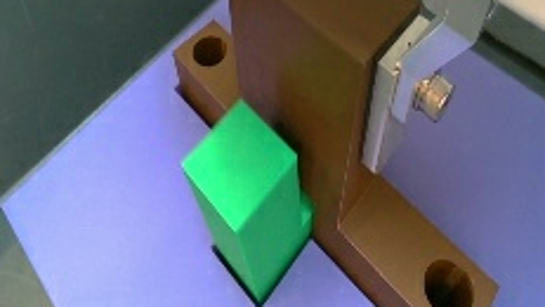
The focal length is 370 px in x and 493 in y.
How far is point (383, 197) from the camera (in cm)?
16.7
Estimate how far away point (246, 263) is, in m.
0.139
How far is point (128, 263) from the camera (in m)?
0.174
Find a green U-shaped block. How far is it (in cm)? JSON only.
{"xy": [244, 180], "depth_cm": 12.8}
